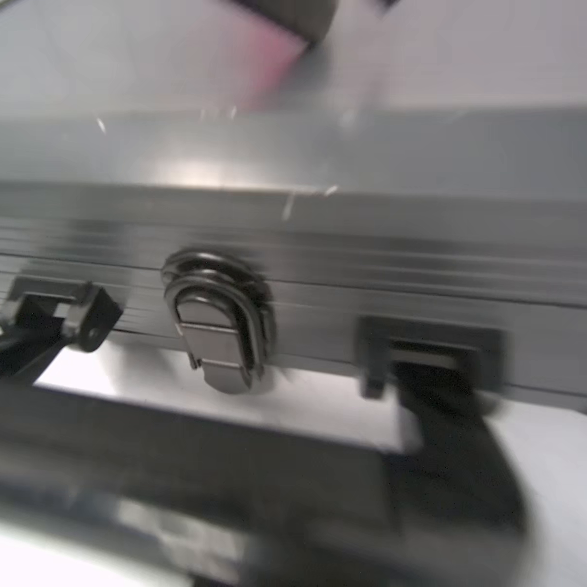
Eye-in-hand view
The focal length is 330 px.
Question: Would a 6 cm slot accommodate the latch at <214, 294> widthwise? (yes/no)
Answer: Yes

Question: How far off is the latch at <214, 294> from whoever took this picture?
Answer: 8.0 cm

